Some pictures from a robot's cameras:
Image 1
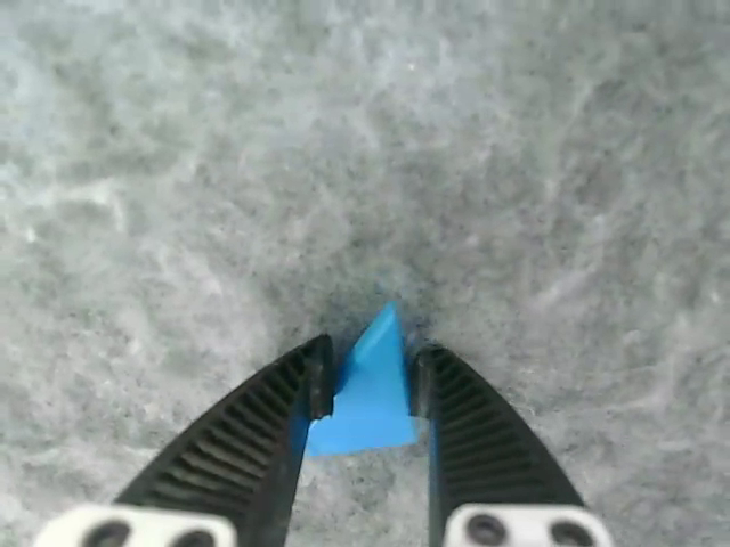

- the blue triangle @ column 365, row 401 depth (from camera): 116 millimetres
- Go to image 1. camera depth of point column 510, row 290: 113 millimetres
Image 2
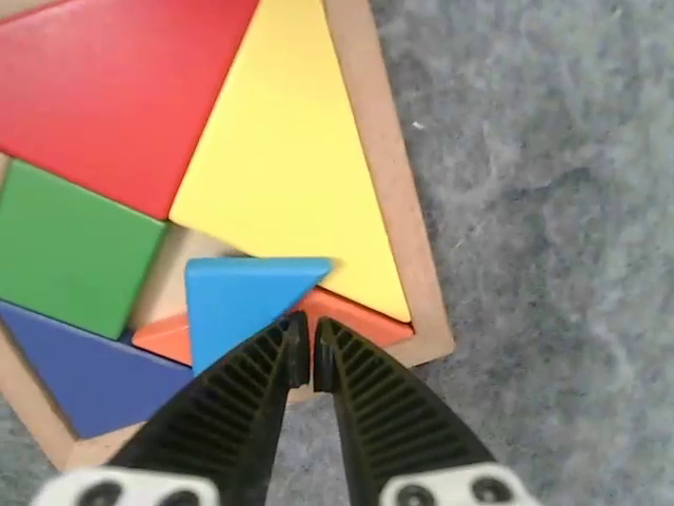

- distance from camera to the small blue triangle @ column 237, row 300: 129 millimetres
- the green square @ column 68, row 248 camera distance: 125 millimetres
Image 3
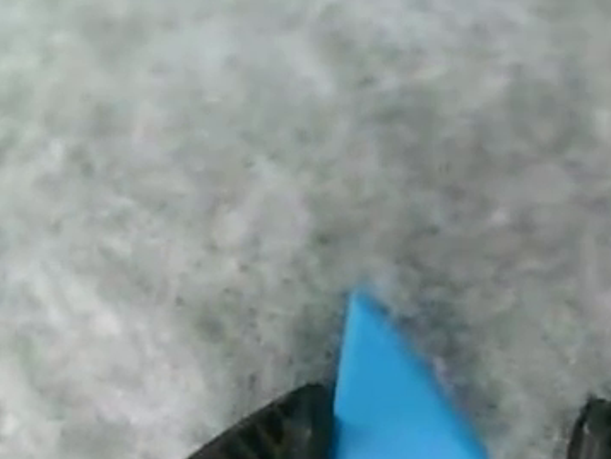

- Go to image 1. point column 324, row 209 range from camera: 107 millimetres
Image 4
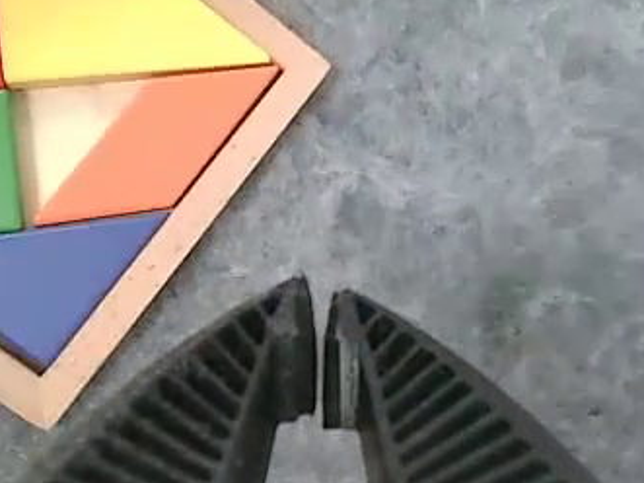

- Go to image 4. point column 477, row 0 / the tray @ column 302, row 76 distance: 61 millimetres
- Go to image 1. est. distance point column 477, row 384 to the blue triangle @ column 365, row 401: 25 millimetres
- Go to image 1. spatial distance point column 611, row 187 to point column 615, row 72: 22 millimetres
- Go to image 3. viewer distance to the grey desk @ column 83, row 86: 107 millimetres
